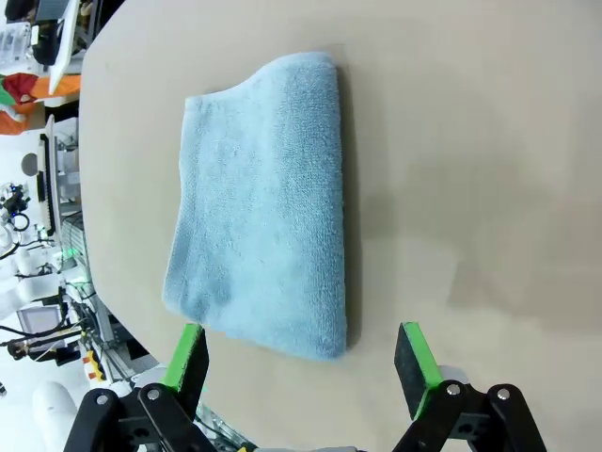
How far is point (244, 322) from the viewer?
24.7 centimetres

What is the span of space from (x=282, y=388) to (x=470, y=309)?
0.182 metres

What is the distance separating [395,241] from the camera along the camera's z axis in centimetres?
18.1

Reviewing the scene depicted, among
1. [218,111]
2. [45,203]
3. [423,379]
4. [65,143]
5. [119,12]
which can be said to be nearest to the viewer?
[423,379]

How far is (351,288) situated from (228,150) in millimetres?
138

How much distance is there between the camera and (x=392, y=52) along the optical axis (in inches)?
6.38

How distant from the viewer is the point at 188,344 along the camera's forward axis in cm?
11.7

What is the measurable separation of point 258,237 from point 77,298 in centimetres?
167.1

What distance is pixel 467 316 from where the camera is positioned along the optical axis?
15.8cm

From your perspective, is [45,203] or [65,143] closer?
[45,203]

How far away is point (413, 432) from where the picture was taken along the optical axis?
7.5 cm

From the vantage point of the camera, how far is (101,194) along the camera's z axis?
57.3 centimetres

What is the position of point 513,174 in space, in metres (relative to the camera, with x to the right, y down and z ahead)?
(0.096, -0.026, 0.133)

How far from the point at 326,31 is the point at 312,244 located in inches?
5.23

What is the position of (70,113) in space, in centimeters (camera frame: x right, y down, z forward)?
(-285.6, -146.4, 332.3)

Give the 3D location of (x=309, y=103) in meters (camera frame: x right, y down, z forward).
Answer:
(0.004, -0.073, 0.184)

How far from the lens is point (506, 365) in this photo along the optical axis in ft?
0.472

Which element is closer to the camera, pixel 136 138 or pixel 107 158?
pixel 136 138

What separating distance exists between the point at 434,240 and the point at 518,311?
5.7 cm

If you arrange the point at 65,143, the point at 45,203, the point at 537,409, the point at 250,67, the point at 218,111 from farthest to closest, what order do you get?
the point at 65,143 > the point at 45,203 > the point at 218,111 > the point at 250,67 > the point at 537,409

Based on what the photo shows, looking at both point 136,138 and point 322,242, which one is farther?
point 136,138

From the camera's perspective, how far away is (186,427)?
75mm

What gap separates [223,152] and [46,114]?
421.5cm
